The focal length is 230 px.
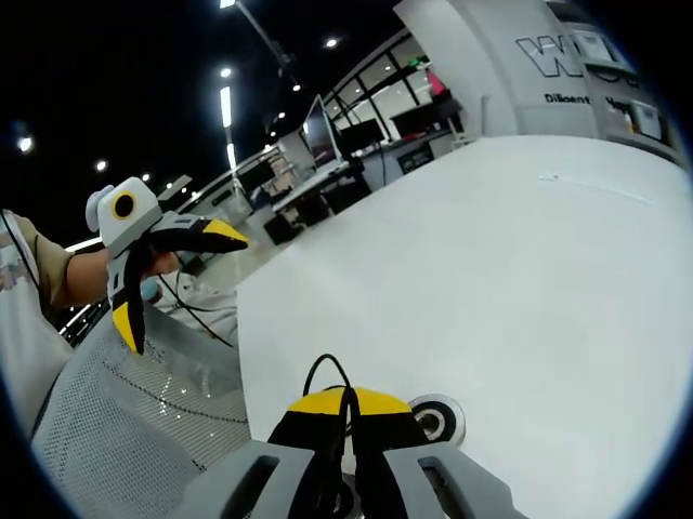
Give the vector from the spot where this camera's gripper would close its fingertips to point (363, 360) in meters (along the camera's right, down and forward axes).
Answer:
(0.008, 0.011, 0.059)

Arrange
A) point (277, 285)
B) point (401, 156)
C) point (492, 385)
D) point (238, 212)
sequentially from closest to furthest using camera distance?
point (492, 385), point (277, 285), point (401, 156), point (238, 212)

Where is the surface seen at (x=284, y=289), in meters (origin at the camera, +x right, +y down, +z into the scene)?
(-0.109, 0.025, 0.375)

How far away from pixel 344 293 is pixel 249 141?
14.733 ft

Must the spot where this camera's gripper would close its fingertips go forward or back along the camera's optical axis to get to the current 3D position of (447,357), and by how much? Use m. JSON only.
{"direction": "forward", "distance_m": 0.025}

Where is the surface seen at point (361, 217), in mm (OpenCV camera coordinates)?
(26, -127, 501)

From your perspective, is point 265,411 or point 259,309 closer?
point 265,411

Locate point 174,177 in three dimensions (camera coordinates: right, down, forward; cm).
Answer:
(-295.7, -164.5, 279.5)

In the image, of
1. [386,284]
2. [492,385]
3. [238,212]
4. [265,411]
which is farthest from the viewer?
[238,212]

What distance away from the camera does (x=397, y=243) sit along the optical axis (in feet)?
1.072

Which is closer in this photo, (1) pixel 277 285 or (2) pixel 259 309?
(2) pixel 259 309

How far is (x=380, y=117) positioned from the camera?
305.4 centimetres

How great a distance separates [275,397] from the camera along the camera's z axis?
18.7 centimetres

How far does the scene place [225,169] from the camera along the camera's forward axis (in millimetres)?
3721

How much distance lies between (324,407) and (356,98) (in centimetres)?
427.9

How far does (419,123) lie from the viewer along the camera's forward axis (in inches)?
90.32

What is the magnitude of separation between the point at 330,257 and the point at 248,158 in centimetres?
462.7

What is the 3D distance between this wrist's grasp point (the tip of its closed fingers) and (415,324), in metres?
0.086

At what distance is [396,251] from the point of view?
310 millimetres

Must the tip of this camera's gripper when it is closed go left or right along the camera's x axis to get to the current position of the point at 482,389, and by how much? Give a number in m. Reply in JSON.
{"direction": "right", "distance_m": 0.082}

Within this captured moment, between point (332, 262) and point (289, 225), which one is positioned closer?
point (332, 262)

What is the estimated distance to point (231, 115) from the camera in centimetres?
220.3

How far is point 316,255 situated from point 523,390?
389 mm

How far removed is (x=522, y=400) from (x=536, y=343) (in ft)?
0.148

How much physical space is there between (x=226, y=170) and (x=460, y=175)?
4641mm

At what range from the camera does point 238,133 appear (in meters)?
3.062

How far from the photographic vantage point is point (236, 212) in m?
3.900
